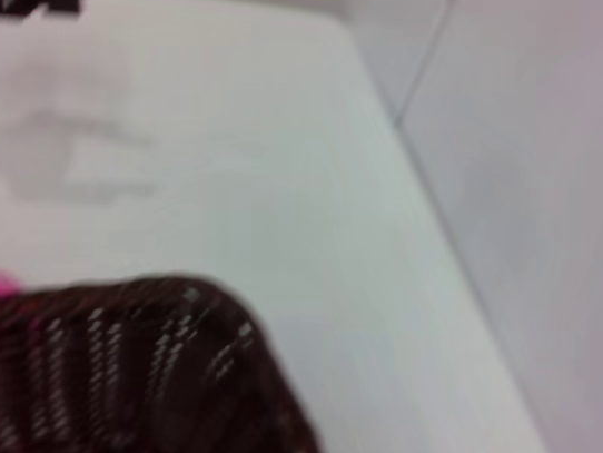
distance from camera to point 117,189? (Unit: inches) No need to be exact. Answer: 19
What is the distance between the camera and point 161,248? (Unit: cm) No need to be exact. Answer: 46
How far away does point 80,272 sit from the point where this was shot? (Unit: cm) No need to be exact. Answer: 43
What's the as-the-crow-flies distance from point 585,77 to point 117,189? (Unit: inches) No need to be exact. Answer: 13
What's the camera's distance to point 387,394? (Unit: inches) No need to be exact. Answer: 16
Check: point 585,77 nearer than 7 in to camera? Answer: no
